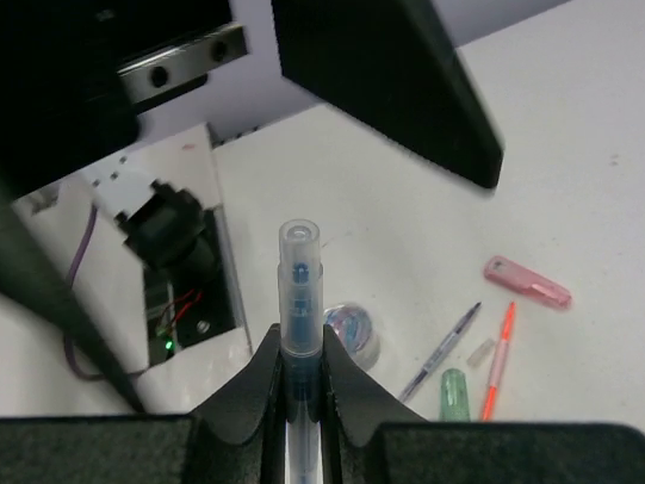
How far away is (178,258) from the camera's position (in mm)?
519

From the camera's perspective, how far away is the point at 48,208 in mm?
743

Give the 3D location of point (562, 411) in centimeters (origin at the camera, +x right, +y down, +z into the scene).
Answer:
(20.8, 14.8, 40.3)

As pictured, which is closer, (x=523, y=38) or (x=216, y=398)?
(x=216, y=398)

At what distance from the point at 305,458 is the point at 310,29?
103 millimetres

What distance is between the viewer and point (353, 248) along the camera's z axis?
560 mm

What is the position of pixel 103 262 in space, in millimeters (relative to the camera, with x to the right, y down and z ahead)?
(-308, 29, 646)

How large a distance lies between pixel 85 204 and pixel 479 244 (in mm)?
584

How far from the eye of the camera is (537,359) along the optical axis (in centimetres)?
43.4

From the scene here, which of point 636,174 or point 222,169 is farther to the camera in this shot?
point 222,169

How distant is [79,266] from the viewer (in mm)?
641

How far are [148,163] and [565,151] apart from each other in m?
0.591

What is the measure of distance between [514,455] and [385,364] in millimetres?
451

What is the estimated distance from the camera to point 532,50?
68.6 centimetres

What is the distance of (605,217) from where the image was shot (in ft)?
1.653

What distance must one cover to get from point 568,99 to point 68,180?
0.757 meters

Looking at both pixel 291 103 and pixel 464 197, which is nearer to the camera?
pixel 464 197

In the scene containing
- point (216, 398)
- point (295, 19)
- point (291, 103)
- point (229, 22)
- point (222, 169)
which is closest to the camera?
point (216, 398)

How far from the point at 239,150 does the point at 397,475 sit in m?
0.718

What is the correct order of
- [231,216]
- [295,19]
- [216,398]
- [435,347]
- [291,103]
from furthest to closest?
[291,103], [231,216], [435,347], [295,19], [216,398]

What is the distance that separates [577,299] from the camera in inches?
18.04

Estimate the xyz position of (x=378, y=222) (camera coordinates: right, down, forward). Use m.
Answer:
(0.067, -0.023, 0.573)

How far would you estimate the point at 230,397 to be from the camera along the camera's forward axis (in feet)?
0.283
